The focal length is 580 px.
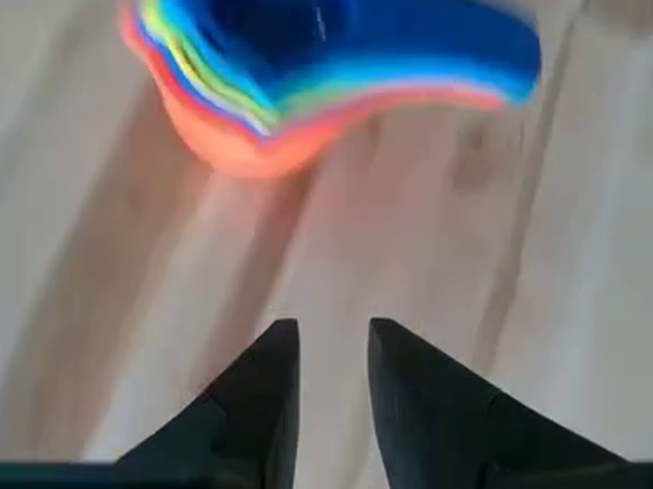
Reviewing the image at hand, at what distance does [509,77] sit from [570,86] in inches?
3.73

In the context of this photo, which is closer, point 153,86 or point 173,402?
point 173,402

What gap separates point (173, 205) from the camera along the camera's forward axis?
9.47 inches

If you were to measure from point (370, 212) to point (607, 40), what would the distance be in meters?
0.155

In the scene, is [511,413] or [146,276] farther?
[146,276]

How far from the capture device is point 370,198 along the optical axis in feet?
0.841

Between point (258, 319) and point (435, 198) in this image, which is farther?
point (435, 198)

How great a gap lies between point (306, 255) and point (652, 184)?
0.169 meters

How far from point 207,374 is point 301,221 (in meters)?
0.075

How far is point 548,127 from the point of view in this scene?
280mm

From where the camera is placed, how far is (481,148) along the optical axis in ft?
0.889

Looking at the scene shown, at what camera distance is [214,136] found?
0.666 feet

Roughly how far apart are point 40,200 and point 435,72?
164 millimetres

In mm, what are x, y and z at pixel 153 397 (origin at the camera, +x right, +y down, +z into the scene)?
(-68, 60, 222)

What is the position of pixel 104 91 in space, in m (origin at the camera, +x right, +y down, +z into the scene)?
(-0.098, -0.067, 0.246)

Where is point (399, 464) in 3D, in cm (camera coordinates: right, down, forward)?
(1.1, 3.3, 8.7)

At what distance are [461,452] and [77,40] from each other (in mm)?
251

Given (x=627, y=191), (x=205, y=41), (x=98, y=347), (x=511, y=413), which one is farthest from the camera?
(x=627, y=191)

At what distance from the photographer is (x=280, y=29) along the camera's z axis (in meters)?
0.196

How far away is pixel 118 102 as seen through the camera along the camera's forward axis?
0.808 ft

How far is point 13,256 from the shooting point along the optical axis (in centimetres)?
22.4

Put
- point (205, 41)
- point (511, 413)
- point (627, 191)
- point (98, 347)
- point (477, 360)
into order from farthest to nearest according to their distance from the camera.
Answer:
point (627, 191), point (477, 360), point (98, 347), point (205, 41), point (511, 413)

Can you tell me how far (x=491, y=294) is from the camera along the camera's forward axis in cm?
25.6
